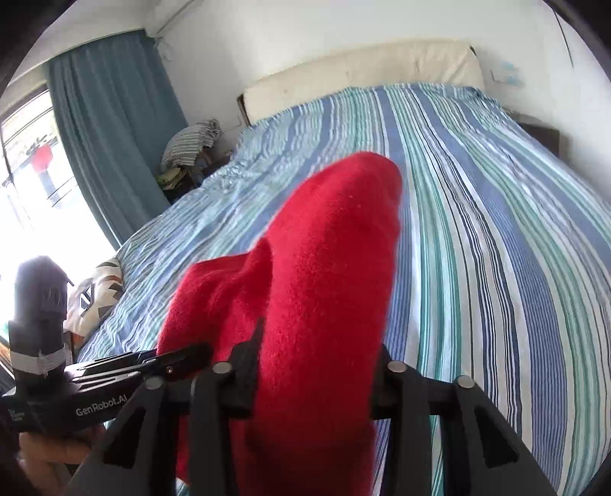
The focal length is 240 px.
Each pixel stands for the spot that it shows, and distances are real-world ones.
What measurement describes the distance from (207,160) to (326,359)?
224.7cm

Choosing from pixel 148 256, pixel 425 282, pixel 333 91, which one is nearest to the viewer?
pixel 425 282

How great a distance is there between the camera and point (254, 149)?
50.04 inches

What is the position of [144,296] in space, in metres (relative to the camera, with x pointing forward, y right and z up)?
(0.473, -0.397, -0.083)

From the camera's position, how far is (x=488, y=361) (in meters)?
0.166

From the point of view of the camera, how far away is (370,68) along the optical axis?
957 millimetres

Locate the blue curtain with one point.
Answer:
(114, 126)

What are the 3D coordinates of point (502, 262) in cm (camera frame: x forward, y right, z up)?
(23.3, 25.9, -0.1)

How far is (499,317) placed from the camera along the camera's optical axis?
0.191 meters

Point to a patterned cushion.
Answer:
(99, 289)

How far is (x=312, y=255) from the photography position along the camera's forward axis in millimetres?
103

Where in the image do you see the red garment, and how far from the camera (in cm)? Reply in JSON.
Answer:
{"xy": [325, 275], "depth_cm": 9.5}

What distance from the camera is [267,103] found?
4.374 ft

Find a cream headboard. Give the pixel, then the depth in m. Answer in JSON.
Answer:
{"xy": [363, 72], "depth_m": 0.986}

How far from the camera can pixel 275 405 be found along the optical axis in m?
0.073

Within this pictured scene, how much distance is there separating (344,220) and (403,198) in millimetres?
367

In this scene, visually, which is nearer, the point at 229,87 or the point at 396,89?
the point at 396,89

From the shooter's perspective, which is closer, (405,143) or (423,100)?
(405,143)

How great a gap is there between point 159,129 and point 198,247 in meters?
1.913

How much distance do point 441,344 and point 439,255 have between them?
13.0 centimetres

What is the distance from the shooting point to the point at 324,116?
1072 mm
